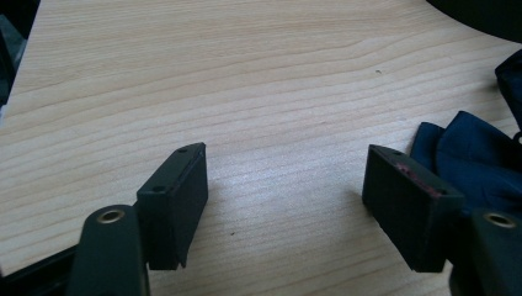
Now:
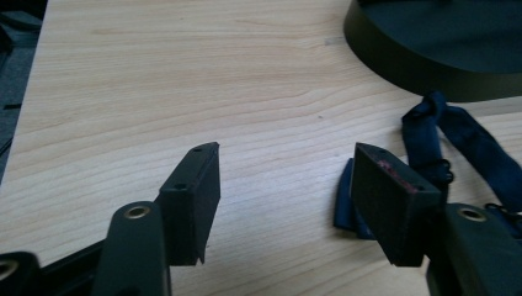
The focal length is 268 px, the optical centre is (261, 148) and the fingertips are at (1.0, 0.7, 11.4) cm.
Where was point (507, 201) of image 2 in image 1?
out of view
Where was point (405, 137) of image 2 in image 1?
[503, 95]
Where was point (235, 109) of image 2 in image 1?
[268, 62]
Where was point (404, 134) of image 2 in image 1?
[501, 91]
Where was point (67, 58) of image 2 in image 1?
[73, 10]
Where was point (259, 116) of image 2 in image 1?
[298, 71]
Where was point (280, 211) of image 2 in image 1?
[329, 190]
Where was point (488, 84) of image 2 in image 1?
out of view
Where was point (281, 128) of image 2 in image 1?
[327, 86]
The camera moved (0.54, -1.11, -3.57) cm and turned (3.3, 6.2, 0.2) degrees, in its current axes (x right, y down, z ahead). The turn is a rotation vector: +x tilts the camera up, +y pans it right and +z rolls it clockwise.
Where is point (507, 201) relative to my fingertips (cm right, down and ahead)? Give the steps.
Same point in image 1: out of view, so can't triangulate
Depth ≈ 13.3 cm
Right of the camera ≈ 12.4 cm
Down from the camera ≈ 2.7 cm
Offset = (right, down, depth) - fingertips = (12.4, 2.7, 13.3) - (1.0, 0.7, 11.4) = (11.4, 2.0, 1.9) cm
Would closing now pinch that exact spot? no
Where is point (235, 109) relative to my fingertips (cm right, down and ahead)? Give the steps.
Same point in image 1: (268, 62)
Lens distortion: small
Without the rotation = (268, 62) rotated by (-3.3, -6.2, -0.2) degrees = (239, 79)
Parallax in y = 79 - 109 = -30 px
Pixels from centre = 79 - 148 = -69 px
Depth = (focal length · move down - pixels from centre · move ahead) / parallax = (268 · (-1.11) - (-69) · (-3.57)) / (-30) = (-297.48 - 246.33) / (-30) = -543.81 / (-30) = 18.1 cm
Right of the camera = (x - centre x) · depth / focal length = (235 - 261) · 18.1 / 268 = -1.8 cm
Down from the camera = (y - centre y) · depth / focal length = (109 - 148) · 18.1 / 268 = -2.6 cm
Offset = (right, down, depth) - fingertips = (-1.8, -2.6, 18.1) - (1.0, 0.7, 11.4) = (-2.8, -3.3, 6.7) cm
Would closing now pinch that exact spot? no
